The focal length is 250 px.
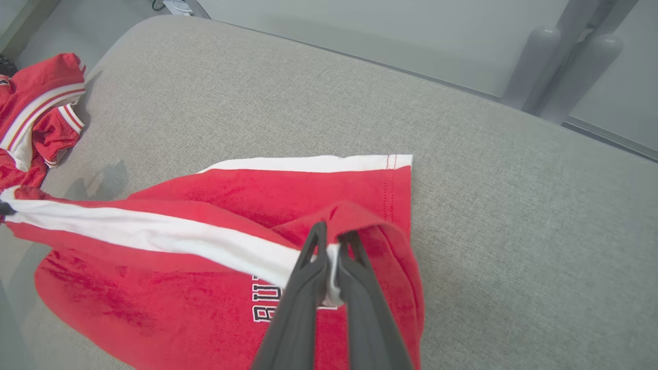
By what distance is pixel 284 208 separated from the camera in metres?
0.191

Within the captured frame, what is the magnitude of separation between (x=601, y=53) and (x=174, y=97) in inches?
22.01

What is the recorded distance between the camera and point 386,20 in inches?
18.78

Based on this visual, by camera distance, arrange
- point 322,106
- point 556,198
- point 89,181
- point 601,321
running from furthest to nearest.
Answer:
1. point 89,181
2. point 322,106
3. point 556,198
4. point 601,321

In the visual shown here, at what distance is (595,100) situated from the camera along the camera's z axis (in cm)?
37.0

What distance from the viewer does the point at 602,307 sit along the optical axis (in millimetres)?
138

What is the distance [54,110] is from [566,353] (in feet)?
1.836

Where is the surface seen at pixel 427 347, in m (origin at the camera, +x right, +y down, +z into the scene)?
(0.061, 0.087, 0.153)

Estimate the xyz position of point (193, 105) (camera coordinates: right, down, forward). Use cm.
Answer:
(-15.5, -11.5, 28.6)

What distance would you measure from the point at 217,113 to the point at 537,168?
0.292m

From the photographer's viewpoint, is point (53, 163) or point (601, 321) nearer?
point (601, 321)

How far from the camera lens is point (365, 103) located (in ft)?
0.746

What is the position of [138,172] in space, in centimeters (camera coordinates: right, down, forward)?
(-20.9, -3.6, 27.3)

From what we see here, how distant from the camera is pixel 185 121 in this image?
0.279 metres

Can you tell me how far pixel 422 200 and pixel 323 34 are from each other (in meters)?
0.584

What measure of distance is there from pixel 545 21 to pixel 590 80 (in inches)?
4.58

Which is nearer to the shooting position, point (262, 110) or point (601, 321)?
point (601, 321)

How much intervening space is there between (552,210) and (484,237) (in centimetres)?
4.8

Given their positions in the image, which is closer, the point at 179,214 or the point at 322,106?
the point at 179,214

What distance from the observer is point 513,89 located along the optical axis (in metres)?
0.437

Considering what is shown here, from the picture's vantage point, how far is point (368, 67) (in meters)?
0.245

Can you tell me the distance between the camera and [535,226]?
16.1 cm

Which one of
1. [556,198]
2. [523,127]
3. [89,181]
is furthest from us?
[89,181]
